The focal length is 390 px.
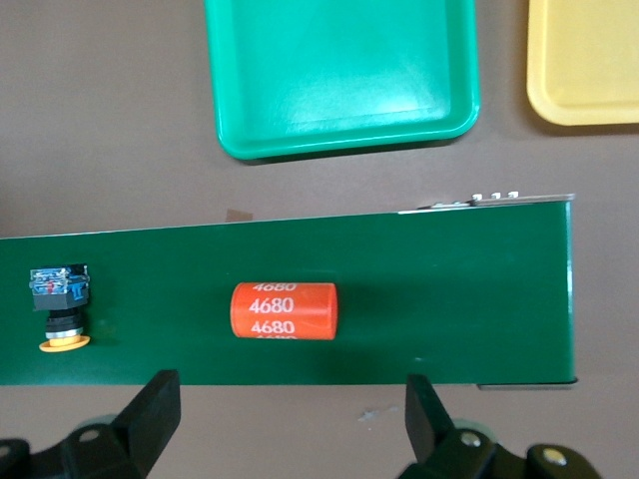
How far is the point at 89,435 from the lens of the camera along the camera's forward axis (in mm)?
105

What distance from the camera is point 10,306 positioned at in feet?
1.25

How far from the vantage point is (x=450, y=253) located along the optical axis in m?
0.32

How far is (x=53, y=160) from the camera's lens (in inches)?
17.41

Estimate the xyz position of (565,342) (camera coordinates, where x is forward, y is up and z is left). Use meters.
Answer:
(0.316, -0.084, -0.201)

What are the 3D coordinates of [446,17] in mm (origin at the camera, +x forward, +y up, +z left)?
(366, 214, -119)

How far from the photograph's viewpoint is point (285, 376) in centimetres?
34.8

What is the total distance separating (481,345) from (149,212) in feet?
1.20

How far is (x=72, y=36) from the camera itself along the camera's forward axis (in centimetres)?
42.5

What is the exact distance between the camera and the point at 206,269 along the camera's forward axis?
35.1 cm

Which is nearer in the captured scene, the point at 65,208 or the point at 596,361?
the point at 596,361

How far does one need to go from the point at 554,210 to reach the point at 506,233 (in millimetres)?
41

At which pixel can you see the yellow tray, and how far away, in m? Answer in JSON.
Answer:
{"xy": [579, 114], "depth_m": 0.337}

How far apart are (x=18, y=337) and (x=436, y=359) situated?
406 mm

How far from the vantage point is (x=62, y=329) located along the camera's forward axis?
1.162 feet

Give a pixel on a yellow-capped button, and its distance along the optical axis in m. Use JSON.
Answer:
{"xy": [63, 304], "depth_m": 0.348}

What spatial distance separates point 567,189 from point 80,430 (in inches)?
16.19

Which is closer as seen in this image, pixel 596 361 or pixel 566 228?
pixel 566 228

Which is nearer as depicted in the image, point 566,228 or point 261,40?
point 566,228
